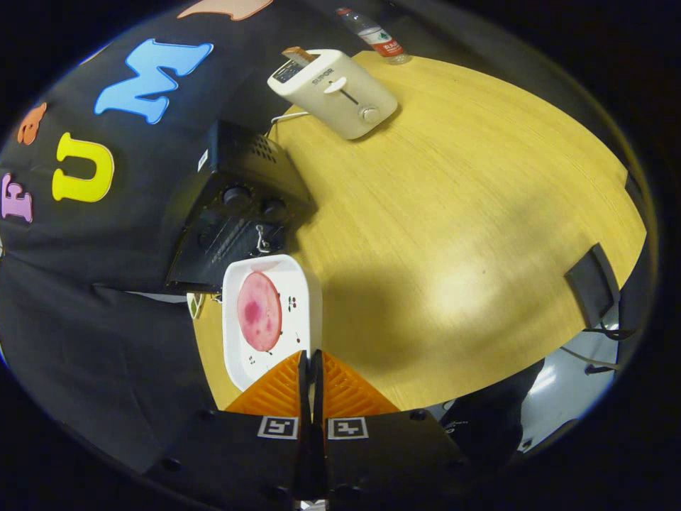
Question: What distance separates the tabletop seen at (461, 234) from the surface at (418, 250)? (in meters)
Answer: 0.058

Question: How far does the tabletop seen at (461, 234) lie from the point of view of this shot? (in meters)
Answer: 0.233

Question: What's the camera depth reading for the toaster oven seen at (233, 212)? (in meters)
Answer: 0.301

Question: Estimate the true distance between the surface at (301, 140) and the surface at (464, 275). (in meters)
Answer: 0.472

